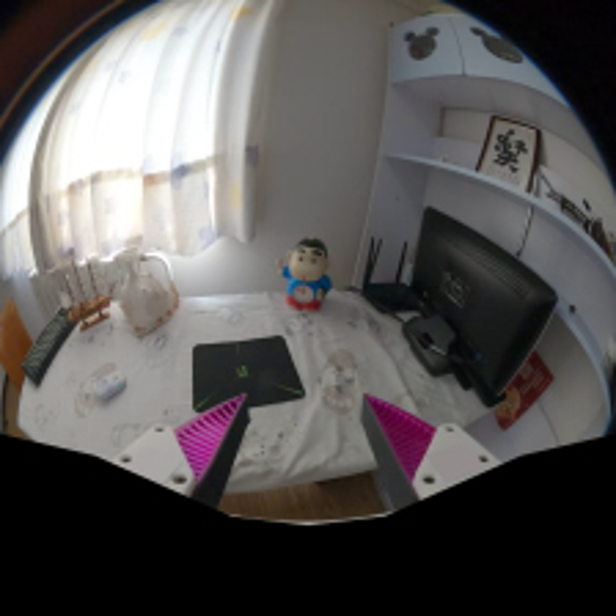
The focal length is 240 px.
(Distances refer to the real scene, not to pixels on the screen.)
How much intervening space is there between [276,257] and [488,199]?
878mm

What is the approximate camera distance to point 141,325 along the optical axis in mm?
564

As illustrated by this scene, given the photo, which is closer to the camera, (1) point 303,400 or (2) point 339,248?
(1) point 303,400

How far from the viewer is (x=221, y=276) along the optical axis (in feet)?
3.207

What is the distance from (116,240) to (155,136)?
446mm

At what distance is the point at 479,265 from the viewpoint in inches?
18.57

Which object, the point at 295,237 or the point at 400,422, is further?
the point at 295,237

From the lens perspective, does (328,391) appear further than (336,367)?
No

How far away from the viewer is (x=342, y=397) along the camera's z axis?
521 mm

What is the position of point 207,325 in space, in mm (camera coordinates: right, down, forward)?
(-290, 55, 651)

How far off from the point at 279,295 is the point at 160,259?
509mm

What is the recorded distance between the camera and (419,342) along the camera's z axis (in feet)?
2.093

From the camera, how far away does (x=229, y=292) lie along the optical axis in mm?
1036

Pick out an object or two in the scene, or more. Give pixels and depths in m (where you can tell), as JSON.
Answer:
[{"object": "window curtain", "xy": [166, 125]}, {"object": "dark monitor", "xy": [479, 298], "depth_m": 0.481}, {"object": "black box", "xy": [394, 292], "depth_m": 0.873}, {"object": "white desk", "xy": [125, 413], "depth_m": 0.369}]

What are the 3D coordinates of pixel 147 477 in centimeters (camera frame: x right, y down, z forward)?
(-5.9, 6.2, 5.4)

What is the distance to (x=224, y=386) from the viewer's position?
49.9cm

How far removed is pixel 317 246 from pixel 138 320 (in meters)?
0.558

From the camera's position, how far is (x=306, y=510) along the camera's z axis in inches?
32.66
